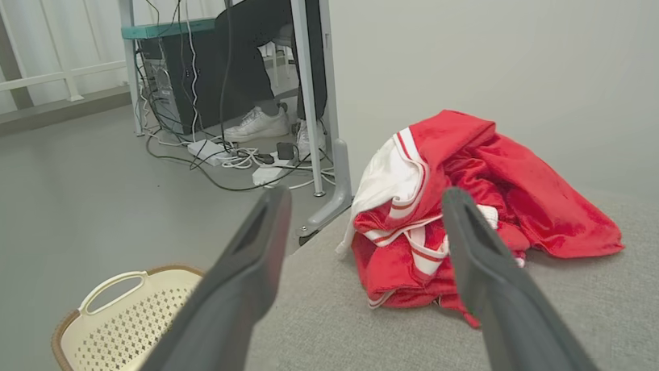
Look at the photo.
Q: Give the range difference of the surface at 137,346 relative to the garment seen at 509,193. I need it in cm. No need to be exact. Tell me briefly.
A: 40 centimeters more distance.
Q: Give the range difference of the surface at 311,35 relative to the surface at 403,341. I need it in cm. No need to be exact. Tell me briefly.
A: 90 centimeters more distance.
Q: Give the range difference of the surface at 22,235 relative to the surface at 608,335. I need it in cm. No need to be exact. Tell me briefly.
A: 112 centimeters more distance.
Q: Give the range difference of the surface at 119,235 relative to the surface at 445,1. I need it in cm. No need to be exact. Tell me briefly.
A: 54 centimeters more distance.
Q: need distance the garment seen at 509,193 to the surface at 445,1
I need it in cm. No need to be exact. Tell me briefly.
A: ~53 centimeters
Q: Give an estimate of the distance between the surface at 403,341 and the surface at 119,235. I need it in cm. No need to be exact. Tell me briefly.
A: approx 121 centimeters
